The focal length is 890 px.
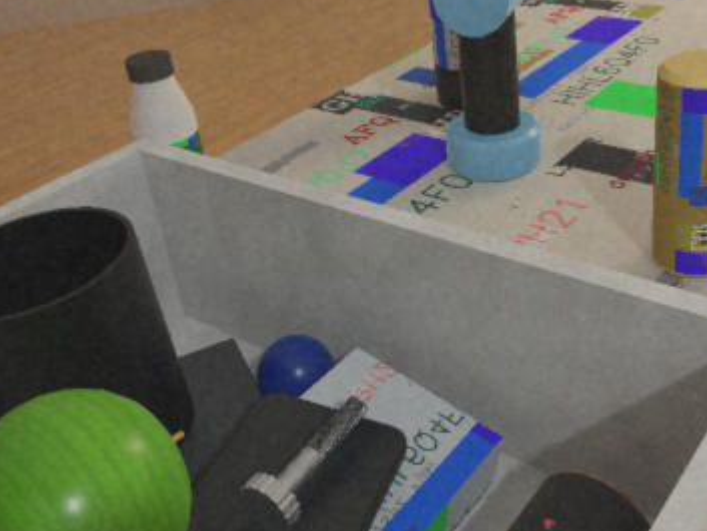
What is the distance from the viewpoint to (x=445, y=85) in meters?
0.805

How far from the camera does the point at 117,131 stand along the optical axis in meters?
2.775

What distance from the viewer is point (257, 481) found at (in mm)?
345

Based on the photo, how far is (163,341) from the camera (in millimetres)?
424

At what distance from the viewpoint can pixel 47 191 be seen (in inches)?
19.31

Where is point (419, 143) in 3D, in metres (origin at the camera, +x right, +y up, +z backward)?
(0.057, 0.106, -0.762)

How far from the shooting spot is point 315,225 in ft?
1.475

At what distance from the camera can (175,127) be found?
614 millimetres

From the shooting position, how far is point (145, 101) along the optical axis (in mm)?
606

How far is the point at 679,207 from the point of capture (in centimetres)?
51.7
